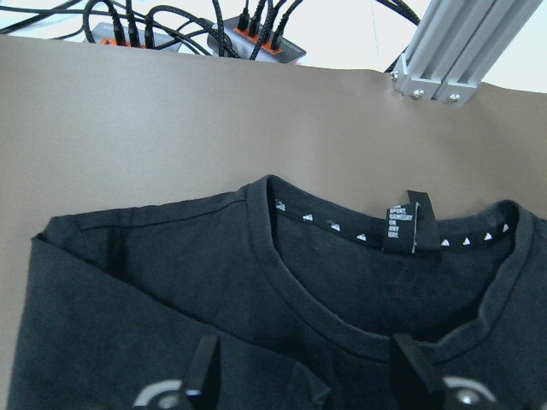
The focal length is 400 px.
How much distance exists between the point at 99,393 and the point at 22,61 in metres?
0.290

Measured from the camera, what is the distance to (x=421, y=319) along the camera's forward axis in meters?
0.269

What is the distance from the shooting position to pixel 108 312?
233mm

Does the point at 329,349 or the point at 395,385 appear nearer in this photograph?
the point at 395,385

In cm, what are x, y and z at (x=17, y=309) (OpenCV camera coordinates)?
(-15.9, 6.4, 24.6)

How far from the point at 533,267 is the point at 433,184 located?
9.3cm

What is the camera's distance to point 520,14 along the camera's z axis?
11.99 inches

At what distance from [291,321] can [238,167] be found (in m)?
0.125

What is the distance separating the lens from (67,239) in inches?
10.18

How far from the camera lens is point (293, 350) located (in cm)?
24.4

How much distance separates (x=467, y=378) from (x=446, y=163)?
0.553 ft

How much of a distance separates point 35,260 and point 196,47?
0.293 meters

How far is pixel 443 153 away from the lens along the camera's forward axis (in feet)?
1.102

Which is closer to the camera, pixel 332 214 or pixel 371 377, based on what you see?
pixel 371 377

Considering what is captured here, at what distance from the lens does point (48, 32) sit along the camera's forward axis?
47.6cm

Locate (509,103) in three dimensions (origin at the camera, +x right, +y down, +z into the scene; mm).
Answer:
(220, -96, 369)

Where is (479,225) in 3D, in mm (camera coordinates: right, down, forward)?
(157, 14, 304)

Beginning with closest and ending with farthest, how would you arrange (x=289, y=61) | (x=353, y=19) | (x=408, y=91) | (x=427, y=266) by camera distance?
(x=427, y=266) → (x=408, y=91) → (x=289, y=61) → (x=353, y=19)

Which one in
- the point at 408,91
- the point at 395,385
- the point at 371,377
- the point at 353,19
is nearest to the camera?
the point at 395,385

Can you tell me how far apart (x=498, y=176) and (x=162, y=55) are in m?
0.309

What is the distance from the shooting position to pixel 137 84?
13.40 inches

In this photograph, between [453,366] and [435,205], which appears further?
[435,205]

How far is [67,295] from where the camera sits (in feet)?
0.764
